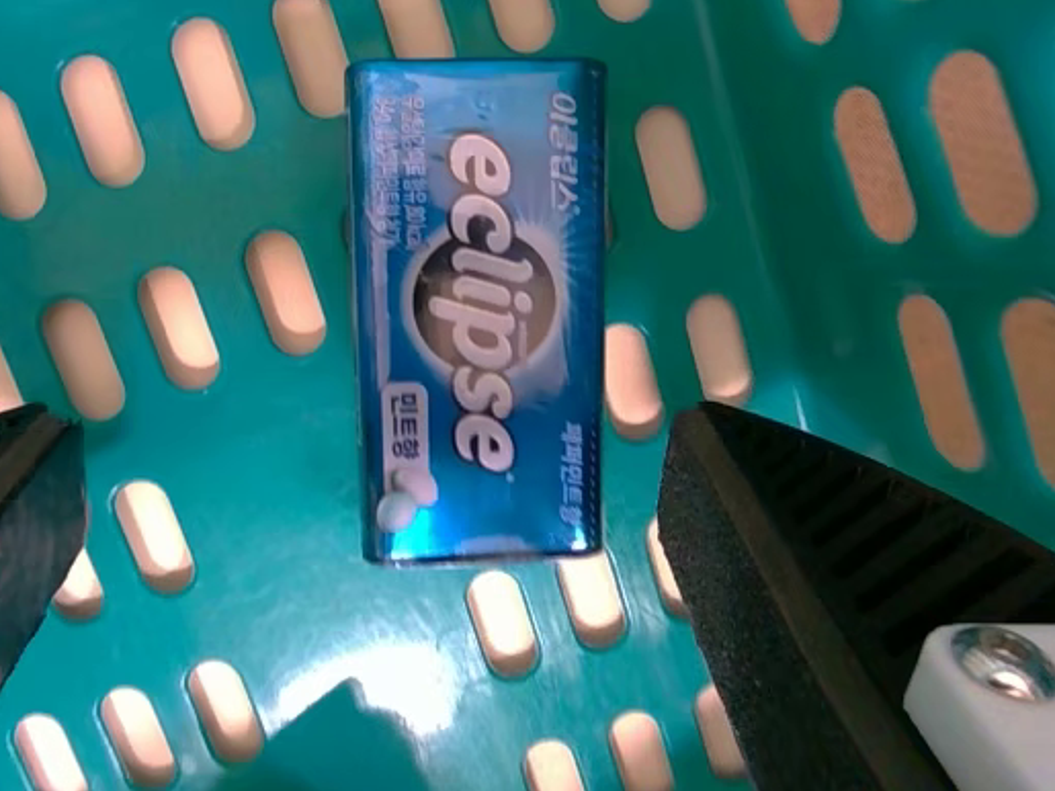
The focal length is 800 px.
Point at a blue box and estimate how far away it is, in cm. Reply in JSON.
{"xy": [480, 123], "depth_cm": 11.2}
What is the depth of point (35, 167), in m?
0.138
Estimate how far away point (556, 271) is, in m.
0.115
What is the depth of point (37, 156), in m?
0.138
